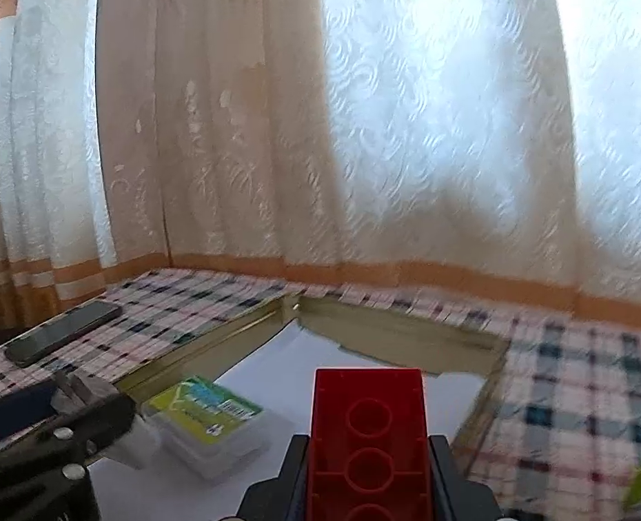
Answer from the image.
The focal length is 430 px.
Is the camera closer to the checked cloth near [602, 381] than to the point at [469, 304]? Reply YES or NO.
YES
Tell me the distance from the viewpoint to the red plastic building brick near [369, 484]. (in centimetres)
9.7 centimetres
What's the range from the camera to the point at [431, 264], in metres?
0.499 metres
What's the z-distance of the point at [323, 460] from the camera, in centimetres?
10.2 centimetres
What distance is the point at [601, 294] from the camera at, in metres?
0.389 metres
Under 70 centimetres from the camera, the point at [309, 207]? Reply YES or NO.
YES
